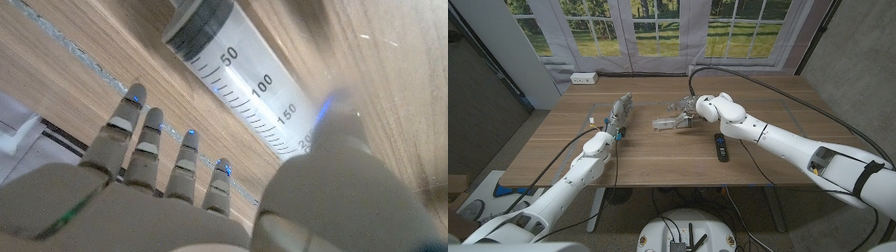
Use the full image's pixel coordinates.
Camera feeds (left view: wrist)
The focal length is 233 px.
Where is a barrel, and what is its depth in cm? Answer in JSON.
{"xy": [237, 73], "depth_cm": 14.1}
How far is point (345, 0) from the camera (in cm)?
13.5
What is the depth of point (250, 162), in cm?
32.7
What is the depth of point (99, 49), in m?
0.233
